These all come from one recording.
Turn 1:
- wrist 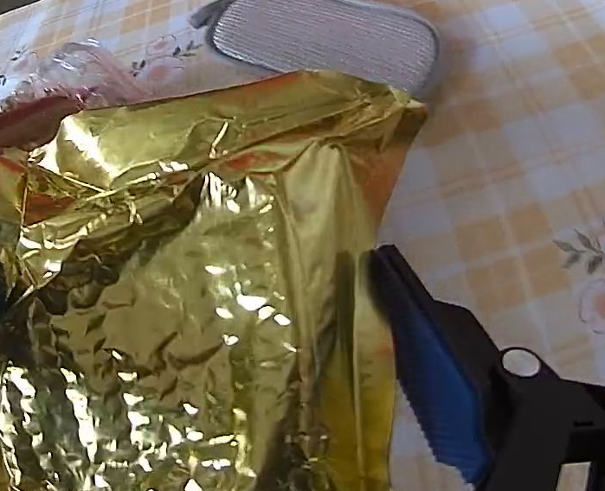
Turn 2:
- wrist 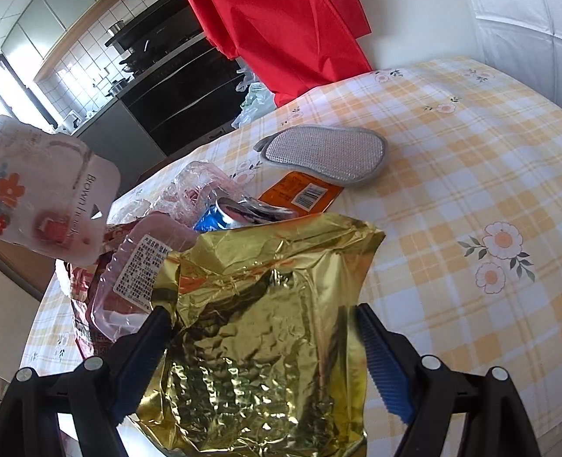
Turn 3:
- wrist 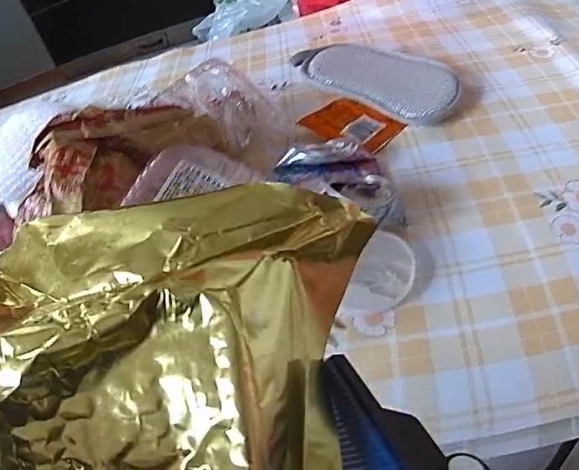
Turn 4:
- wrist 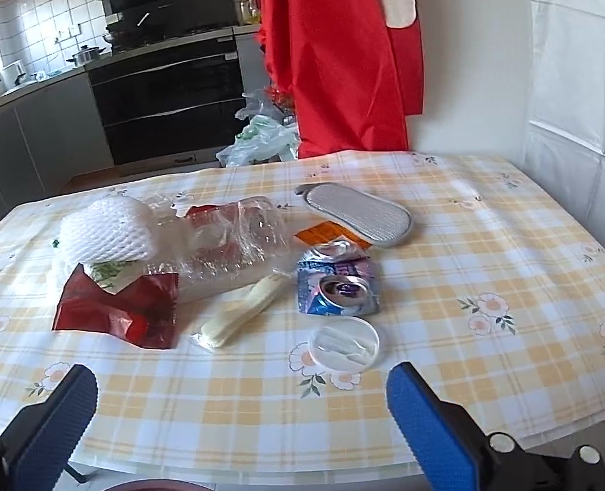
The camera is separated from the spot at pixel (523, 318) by 13 inches.
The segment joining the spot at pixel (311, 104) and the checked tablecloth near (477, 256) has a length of 16 inches.
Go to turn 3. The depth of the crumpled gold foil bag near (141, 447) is 4 inches.
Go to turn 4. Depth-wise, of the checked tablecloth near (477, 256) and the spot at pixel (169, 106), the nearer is the checked tablecloth near (477, 256).
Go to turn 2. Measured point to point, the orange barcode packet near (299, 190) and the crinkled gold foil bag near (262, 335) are 9 inches apart.
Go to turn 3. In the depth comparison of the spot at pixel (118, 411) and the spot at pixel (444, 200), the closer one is the spot at pixel (118, 411).
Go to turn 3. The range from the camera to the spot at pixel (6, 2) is 72 inches.
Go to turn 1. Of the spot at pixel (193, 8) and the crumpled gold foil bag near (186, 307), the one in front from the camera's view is the crumpled gold foil bag near (186, 307).
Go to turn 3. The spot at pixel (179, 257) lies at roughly 4 inches from the camera.
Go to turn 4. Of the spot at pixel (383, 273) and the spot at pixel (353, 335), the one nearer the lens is the spot at pixel (353, 335).
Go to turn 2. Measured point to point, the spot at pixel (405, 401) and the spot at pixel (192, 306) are 4 inches apart.
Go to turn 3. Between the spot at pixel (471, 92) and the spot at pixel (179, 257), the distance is 17 inches.
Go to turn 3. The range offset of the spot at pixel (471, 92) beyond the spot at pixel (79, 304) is 14 inches.
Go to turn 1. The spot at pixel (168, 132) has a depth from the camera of 5 inches.
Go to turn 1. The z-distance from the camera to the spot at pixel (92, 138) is 5 inches.
